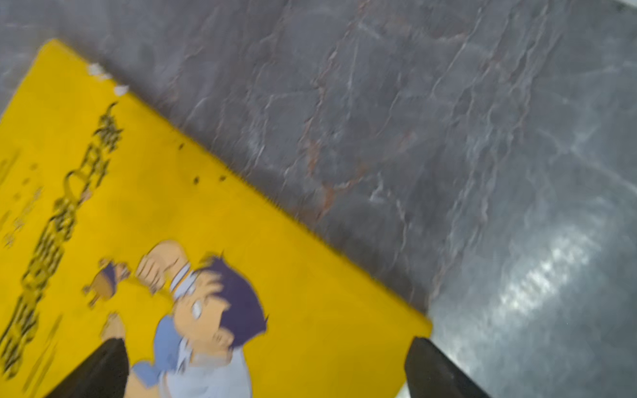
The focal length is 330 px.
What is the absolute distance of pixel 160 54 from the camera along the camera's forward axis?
0.140 meters

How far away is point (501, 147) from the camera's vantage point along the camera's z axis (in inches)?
4.77

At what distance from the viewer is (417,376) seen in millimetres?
99

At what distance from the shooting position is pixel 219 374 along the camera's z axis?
0.130 metres

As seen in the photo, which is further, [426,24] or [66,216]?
[66,216]

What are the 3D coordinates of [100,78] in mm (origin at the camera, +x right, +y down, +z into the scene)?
(-104, -54, 137)

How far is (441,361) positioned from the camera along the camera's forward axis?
9.1cm

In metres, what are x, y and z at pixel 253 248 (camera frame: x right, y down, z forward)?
(-0.027, 0.018, 0.130)

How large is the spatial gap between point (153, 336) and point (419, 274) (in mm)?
111

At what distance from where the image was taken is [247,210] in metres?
0.131

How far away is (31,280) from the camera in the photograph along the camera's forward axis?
5.56 inches

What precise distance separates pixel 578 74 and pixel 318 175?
88 mm

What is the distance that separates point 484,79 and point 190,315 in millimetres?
137

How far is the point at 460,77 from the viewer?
0.119 meters

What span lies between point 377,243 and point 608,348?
0.076m

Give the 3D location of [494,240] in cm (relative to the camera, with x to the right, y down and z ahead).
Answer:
(6.0, 1.3, 12.8)

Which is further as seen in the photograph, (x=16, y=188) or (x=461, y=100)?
(x=16, y=188)

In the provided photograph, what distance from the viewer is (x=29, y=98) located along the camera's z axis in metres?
0.142

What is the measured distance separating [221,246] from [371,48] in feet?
0.305

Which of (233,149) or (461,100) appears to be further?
(233,149)

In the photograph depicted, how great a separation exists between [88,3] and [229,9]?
0.082m
